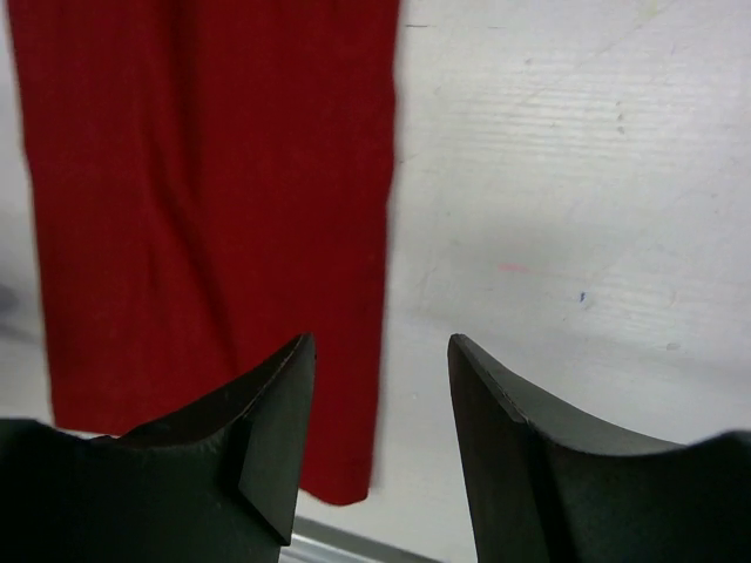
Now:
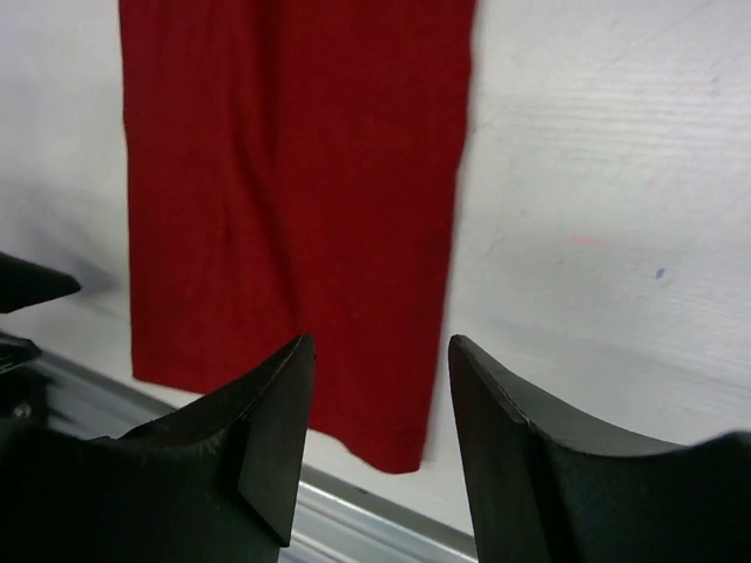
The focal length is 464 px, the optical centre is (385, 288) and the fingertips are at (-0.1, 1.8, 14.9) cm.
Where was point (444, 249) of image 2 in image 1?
[379, 280]
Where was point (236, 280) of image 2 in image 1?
[164, 320]
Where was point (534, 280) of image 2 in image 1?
[468, 307]
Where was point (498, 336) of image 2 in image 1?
[436, 361]
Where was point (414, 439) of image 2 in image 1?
[361, 468]
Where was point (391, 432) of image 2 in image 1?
[338, 463]
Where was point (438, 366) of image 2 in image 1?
[380, 393]
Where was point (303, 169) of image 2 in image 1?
[230, 203]
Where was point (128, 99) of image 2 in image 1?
[30, 126]
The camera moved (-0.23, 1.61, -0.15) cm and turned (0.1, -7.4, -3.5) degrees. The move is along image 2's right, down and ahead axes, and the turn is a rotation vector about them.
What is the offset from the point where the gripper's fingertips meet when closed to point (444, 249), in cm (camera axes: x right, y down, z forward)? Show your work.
Match in image 1: (379, 280)
Lens distortion: small
Without the rotation = (379, 280) rotated by (-0.1, 7.4, 3.5) degrees = (440, 282)
Disparity in y = 282 − 249 = 33 px
Pixels from centre = 282 − 288 = -6 px
Depth = (focal length × move down − pixels from centre × move ahead) ÷ disparity = (464 × 1.61 − (-6) × (-0.15)) ÷ 33 = (747.04 − 0.9) ÷ 33 = 746.14 ÷ 33 = 22.6 cm
Right of the camera = (x − centre x) × depth ÷ focal length = (444 − 385) × 22.6 ÷ 464 = 2.9 cm
Down from the camera = (y − centre y) × depth ÷ focal length = (249 − 288) × 22.6 ÷ 464 = -1.9 cm
Offset = (right, down, depth) − fingertips = (2.9, -1.9, 22.6) − (-0.1, 1.8, 14.9) = (3.0, -3.7, 7.7) cm
Would closing now pinch that exact spot? no
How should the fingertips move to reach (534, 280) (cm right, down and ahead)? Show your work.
Match in image 1: (468, 307)
Lens distortion: small
Without the rotation = (468, 307) rotated by (-0.1, 7.4, 3.5) degrees = (530, 316)
Disparity in y = 316 − 280 = 36 px
Pixels from centre = 316 − 288 = 28 px
Depth = (focal length × move down − pixels from centre × move ahead) ÷ disparity = (464 × 1.61 − 28 × (-0.15)) ÷ 36 = (747.04 − (-4.2)) ÷ 36 = 751.24 ÷ 36 = 20.9 cm
Right of the camera = (x − centre x) × depth ÷ focal length = (534 − 385) × 20.9 ÷ 464 = 6.7 cm
Down from the camera = (y − centre y) × depth ÷ focal length = (280 − 288) × 20.9 ÷ 464 = -0.4 cm
Offset = (right, down, depth) − fingertips = (6.7, -0.4, 20.9) − (-0.1, 1.8, 14.9) = (6.8, -2.2, 6.0) cm
Would closing now pinch that exact spot? no
